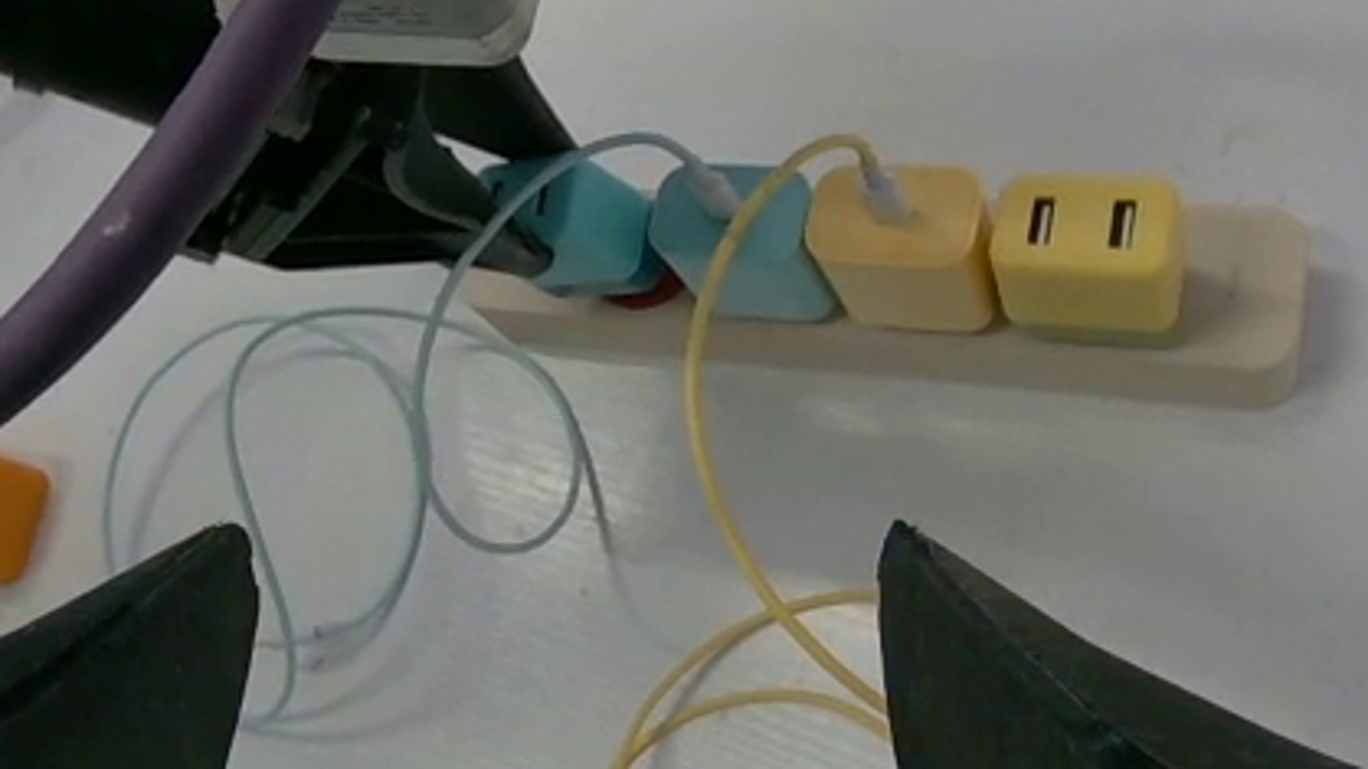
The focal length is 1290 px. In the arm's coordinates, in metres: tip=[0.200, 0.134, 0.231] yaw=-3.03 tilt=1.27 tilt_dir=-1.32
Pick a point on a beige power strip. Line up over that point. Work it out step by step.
Beige power strip: at (1228, 358)
Spot straight below the gripper: (961, 750)
Gap right in the image ≈ 0.079 m
Gap up in the image ≈ 0.088 m
Image right, in the arm's axes = (cos(yaw), sin(yaw)) = (cos(-3.03), sin(-3.03)) = (-0.994, -0.111)
Image up, in the arm's axes = (-sin(yaw), cos(yaw)) = (0.111, -0.994)
Move = gap right × image right + gap up × image up = 0.079 × (-0.994, -0.111) + 0.088 × (0.111, -0.994) = (-0.069, -0.096) m
New position = tip + move = (0.200, 0.134) + (-0.069, -0.096) = (0.131, 0.038) m
Length of the move = √((-0.069)² + (-0.096)²) = 0.118 m
Lined up to begin with (within 0.02 m)? 0.118 ≥ 0.02, so no
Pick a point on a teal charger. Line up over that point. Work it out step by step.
Teal charger: at (770, 286)
Spot straight below the gripper: (961, 750)
Gap right in the image ≈ -0.029 m
Gap up in the image ≈ 0.118 m
Image right, in the arm's axes = (cos(yaw), sin(yaw)) = (cos(-3.03), sin(-3.03)) = (-0.994, -0.111)
Image up, in the arm's axes = (-sin(yaw), cos(yaw)) = (0.111, -0.994)
Move = gap right × image right + gap up × image up = -0.029 × (-0.994, -0.111) + 0.118 × (0.111, -0.994) = (0.042, -0.114) m
New position = tip + move = (0.200, 0.134) + (0.042, -0.114) = (0.242, 0.020) m
Length of the move = √(0.042² + (-0.114)²) = 0.121 m
Lined up to begin with (within 0.02 m)? 0.121 ≥ 0.02, so no
